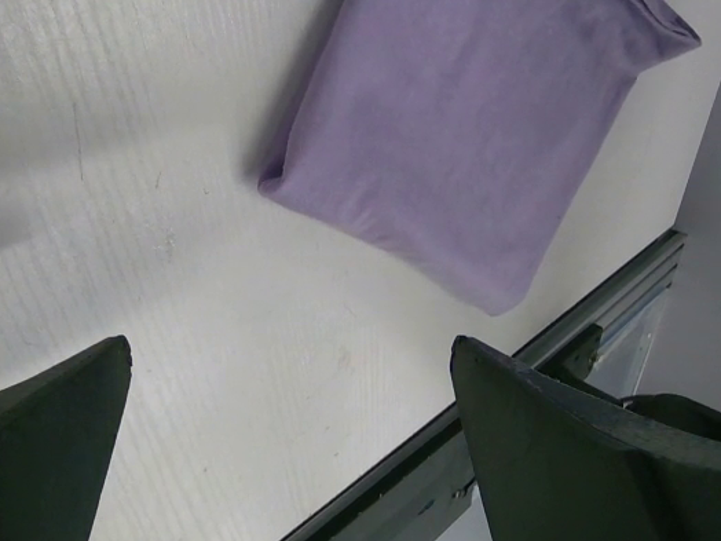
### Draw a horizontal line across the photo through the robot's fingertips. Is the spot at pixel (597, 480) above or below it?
below

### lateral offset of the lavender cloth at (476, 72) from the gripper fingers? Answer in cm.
9.3 centimetres to the right

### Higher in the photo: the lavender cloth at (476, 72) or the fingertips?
the lavender cloth at (476, 72)

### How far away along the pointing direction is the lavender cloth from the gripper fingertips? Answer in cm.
16.8 centimetres

